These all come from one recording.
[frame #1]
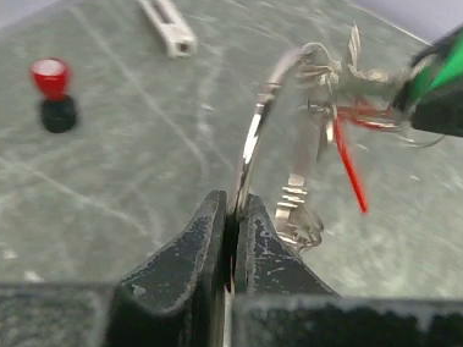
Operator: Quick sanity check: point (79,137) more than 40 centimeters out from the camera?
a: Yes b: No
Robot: a
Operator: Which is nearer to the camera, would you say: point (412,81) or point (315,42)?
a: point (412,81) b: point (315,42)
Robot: a
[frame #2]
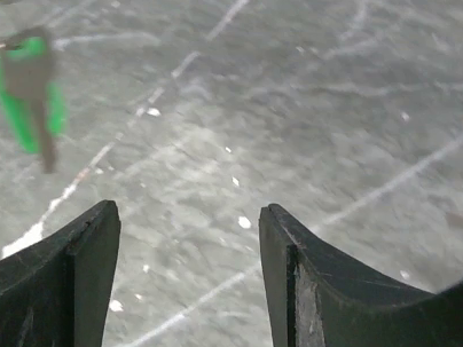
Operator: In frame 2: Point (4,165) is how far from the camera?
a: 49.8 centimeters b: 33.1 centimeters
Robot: b
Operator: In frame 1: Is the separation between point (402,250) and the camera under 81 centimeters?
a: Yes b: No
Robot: a
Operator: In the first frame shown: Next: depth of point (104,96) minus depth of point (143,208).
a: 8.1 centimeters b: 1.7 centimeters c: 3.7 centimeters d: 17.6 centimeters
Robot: a
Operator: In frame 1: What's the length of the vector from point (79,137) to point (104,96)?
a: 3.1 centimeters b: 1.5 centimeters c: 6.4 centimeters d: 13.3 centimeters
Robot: c
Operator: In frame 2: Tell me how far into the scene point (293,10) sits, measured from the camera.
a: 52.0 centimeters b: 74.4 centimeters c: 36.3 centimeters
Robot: c
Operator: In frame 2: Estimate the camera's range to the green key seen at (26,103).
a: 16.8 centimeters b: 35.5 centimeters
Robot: b
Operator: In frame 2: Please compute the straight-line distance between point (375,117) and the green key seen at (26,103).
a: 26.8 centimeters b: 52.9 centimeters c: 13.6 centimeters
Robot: a
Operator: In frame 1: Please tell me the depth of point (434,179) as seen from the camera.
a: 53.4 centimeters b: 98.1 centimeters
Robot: a
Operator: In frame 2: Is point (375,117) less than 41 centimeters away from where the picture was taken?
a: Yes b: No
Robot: a
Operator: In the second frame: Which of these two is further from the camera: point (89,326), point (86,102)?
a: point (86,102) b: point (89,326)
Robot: a
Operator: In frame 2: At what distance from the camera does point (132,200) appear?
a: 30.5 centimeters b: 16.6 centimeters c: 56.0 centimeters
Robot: a
